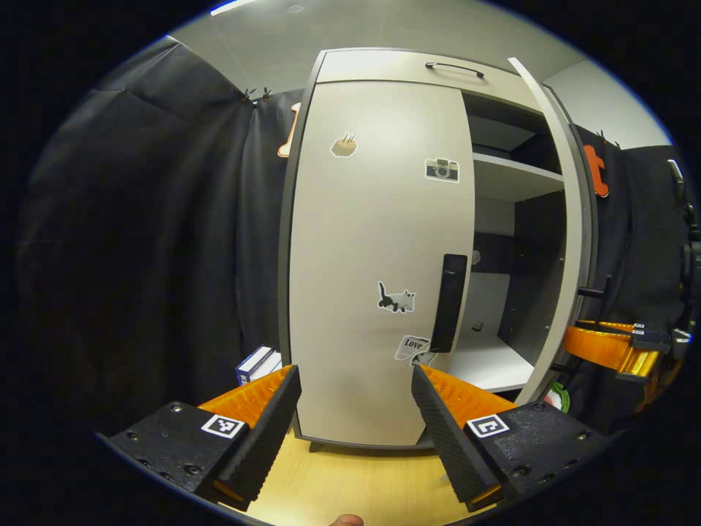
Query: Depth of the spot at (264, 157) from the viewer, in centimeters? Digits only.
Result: 73.6
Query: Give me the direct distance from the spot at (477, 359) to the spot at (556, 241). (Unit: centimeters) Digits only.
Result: 35.3
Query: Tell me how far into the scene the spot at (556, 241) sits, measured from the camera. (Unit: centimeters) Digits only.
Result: 34.2
